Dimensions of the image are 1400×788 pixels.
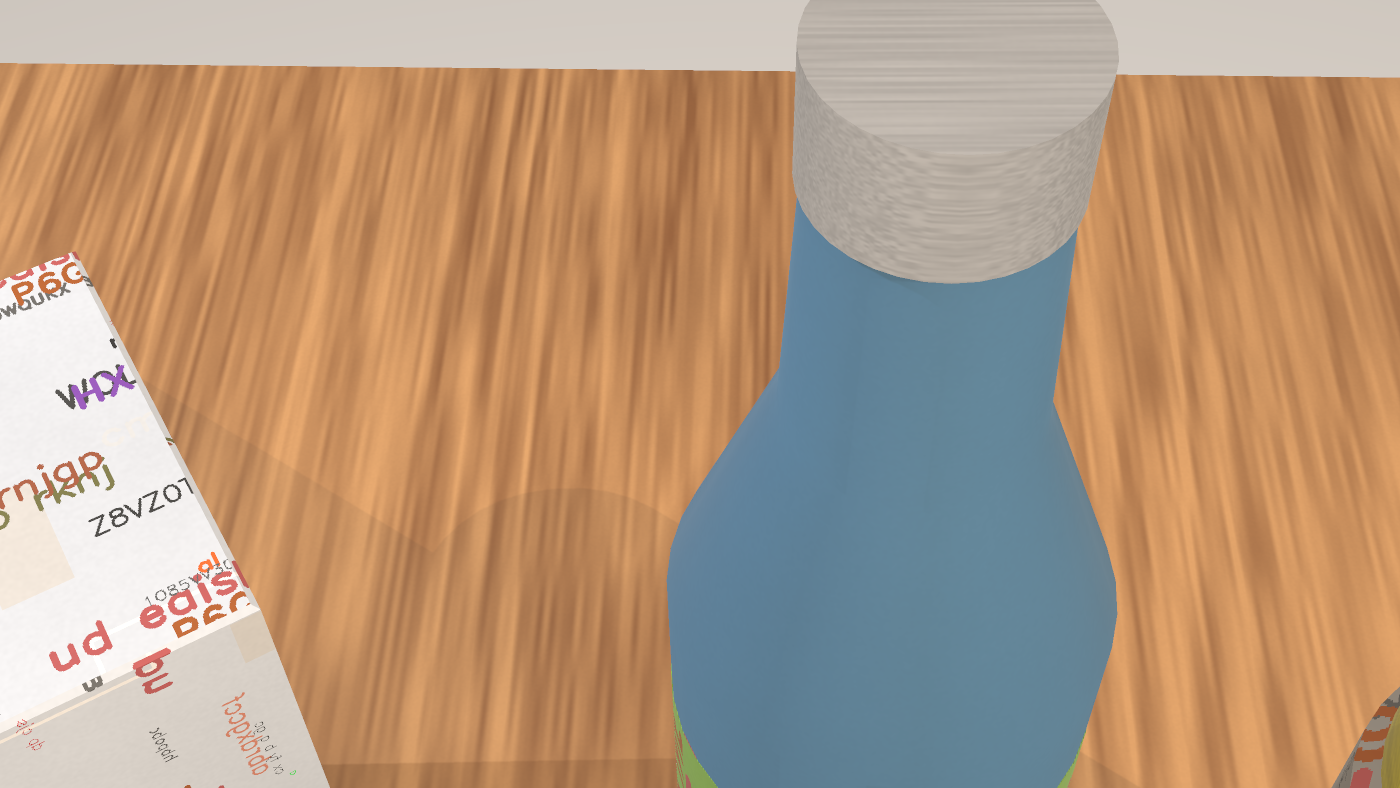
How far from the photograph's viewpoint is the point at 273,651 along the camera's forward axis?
0.226 m

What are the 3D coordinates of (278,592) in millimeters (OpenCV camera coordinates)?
(-94, 44, 405)

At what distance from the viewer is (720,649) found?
0.227 m

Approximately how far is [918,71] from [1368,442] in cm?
29.7

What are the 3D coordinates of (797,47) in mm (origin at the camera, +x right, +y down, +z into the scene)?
(9, -32, 169)

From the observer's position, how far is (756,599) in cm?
21.9

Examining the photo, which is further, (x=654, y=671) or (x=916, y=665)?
(x=654, y=671)

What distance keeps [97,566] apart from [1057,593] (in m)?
0.117

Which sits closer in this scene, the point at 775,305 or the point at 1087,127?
the point at 1087,127

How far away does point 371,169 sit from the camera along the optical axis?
19.24 inches

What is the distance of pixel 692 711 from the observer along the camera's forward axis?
0.243 m

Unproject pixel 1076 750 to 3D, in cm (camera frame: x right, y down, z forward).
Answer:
(5.1, 4.9, 24.7)

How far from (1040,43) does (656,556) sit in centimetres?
25.4

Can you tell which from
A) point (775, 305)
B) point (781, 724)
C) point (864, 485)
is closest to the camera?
point (864, 485)

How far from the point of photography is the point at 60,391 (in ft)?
0.783

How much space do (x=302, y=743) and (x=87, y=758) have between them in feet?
0.103

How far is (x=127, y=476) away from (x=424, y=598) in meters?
0.178

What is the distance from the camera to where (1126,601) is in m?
0.400

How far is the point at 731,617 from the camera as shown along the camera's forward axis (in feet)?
0.735

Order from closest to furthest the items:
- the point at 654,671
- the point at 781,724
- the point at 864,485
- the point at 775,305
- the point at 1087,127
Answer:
1. the point at 1087,127
2. the point at 864,485
3. the point at 781,724
4. the point at 654,671
5. the point at 775,305

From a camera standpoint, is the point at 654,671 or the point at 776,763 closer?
the point at 776,763

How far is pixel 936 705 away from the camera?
217 mm

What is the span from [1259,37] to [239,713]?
1744 millimetres
